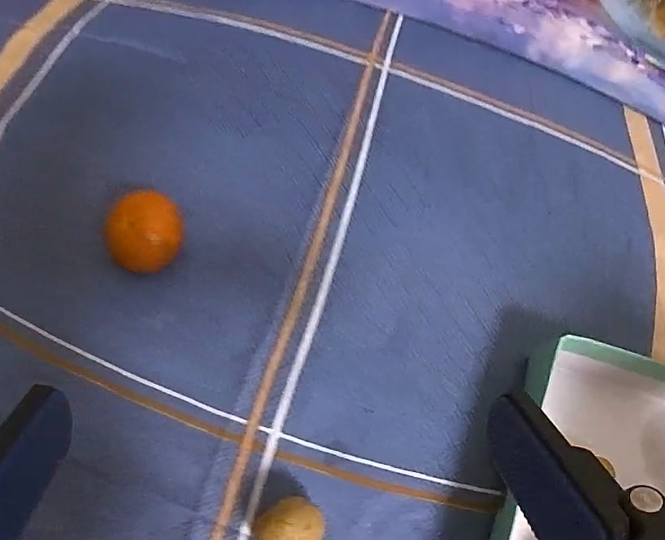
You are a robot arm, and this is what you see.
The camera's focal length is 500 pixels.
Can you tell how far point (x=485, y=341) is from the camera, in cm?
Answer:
23.0 cm
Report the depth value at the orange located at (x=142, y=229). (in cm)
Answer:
19.9 cm
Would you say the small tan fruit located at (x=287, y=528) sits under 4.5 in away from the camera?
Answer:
No
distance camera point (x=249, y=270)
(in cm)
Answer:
22.5 cm
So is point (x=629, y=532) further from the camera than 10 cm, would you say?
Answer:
No
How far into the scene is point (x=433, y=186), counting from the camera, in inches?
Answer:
10.3 in
